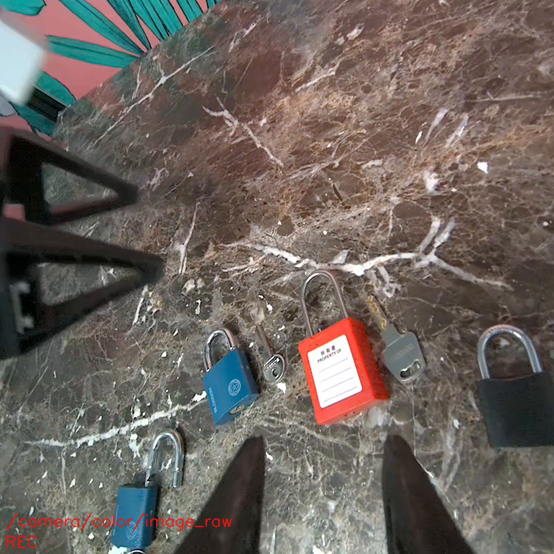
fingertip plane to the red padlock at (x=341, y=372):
8 centimetres
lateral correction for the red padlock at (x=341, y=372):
right
